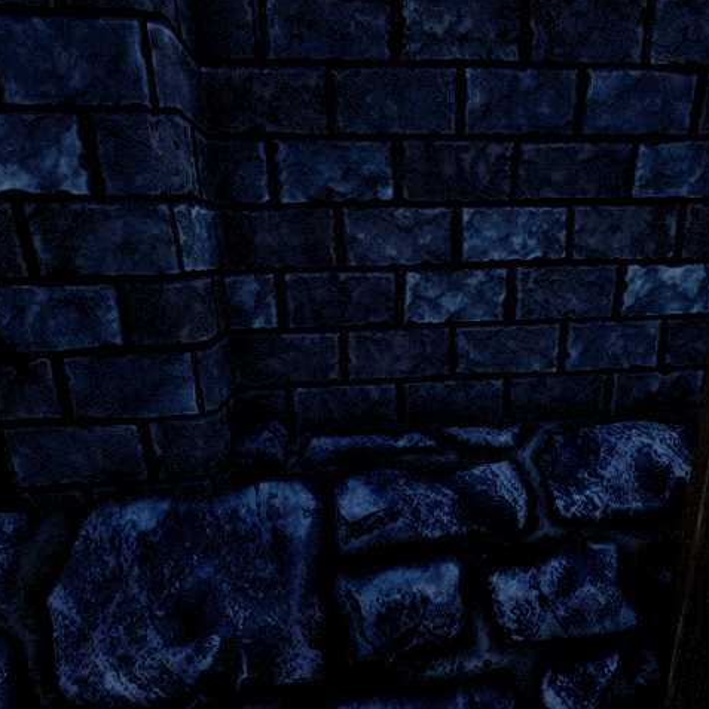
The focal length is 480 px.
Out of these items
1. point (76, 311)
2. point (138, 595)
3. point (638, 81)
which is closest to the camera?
point (138, 595)

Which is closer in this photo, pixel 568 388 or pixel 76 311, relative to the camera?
pixel 76 311

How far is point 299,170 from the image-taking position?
1.50m

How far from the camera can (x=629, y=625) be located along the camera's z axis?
3.91 ft

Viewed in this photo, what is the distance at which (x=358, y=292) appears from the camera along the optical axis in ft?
5.14

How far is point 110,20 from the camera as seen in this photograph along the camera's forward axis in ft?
3.82

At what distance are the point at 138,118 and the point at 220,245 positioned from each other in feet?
1.34

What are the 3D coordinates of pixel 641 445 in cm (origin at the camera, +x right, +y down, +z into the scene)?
(95, 30, 147)

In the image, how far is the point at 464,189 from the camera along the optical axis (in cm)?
151

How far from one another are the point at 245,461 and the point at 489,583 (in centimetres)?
81

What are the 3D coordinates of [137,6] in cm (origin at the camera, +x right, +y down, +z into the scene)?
(-46, -75, 117)

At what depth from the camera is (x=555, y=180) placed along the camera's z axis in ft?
4.94

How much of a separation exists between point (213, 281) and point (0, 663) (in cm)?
108

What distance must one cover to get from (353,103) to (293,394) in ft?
2.96

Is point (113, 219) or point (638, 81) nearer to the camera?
point (113, 219)

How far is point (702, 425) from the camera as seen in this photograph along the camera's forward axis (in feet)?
3.59

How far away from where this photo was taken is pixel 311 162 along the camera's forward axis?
4.90 ft

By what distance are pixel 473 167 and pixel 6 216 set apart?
48.7 inches

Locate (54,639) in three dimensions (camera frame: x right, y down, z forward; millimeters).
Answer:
(-717, 691, 1152)

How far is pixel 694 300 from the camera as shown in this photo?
5.18ft

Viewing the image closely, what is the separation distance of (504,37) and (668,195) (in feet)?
2.32

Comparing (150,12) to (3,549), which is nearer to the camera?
(150,12)

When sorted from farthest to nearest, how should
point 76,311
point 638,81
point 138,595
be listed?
point 638,81 → point 76,311 → point 138,595
